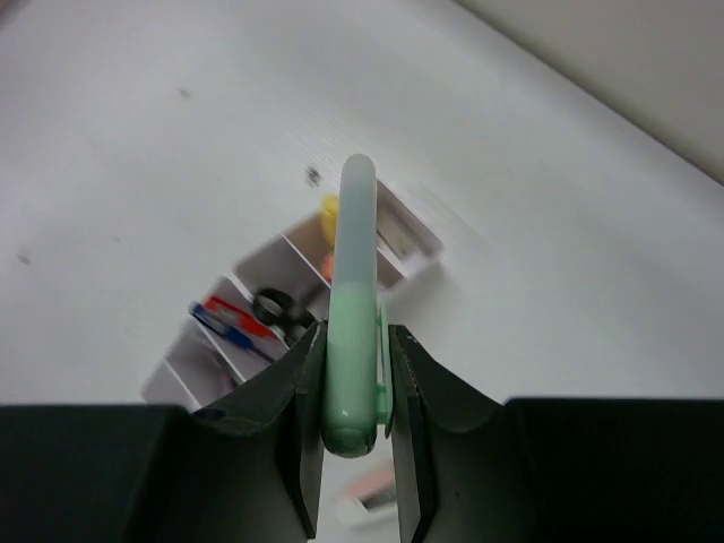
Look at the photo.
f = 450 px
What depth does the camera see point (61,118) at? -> About 0.544 m.
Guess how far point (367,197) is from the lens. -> About 0.166 m.
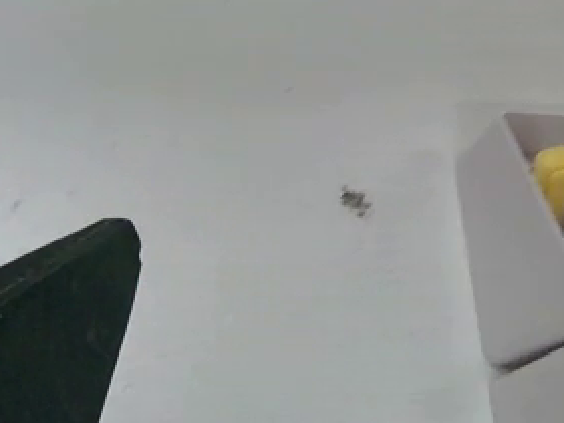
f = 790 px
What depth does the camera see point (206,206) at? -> About 0.483 m.
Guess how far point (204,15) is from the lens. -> About 0.528 m.
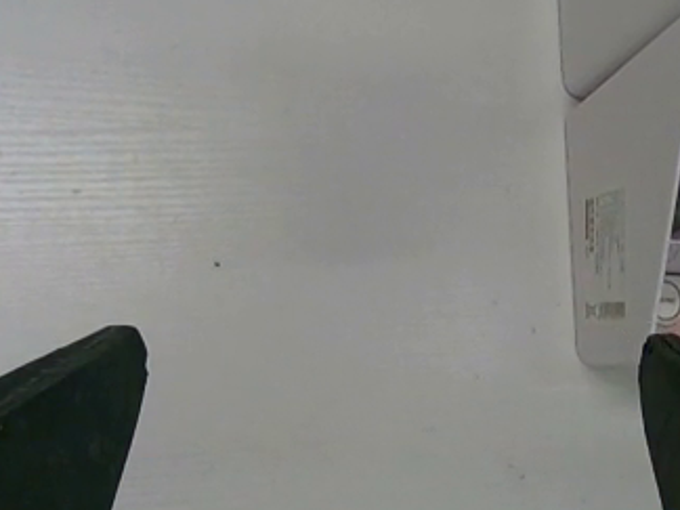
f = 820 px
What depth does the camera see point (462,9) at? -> About 0.444 m.
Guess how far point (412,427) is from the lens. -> About 0.392 m.
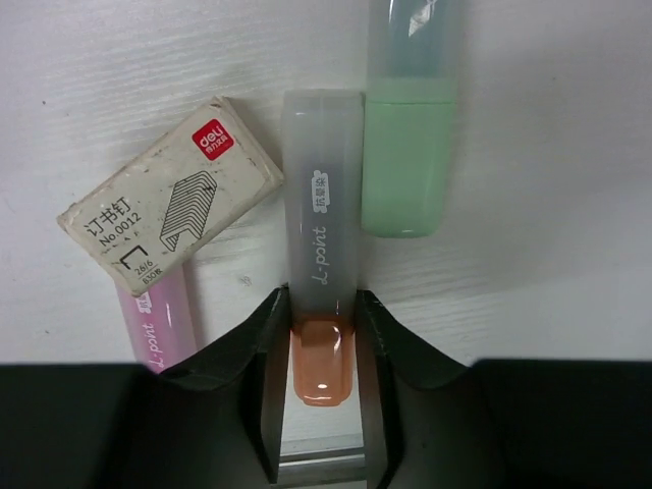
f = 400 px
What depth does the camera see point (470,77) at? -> About 0.113 m.
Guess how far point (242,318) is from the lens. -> About 0.154 m.
